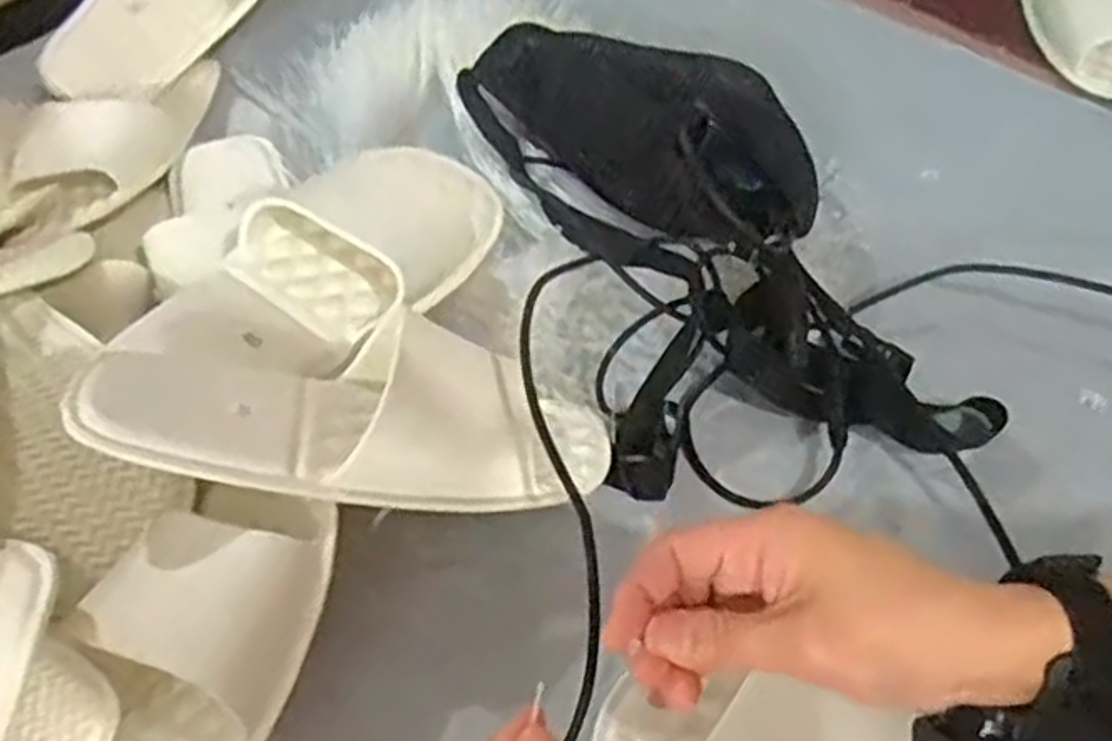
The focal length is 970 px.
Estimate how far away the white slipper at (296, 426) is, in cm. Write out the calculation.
Edge pixels: (66, 402), (607, 433)
Actual span parallel to the image plane: about 26.7 cm
Span in the image = sqrt((607 - 66)^2 + (433 - 402)^2) = 542 px
Depth = focal length * actual span / span in the image = 970 * 26.7 / 542 = 47.8 cm
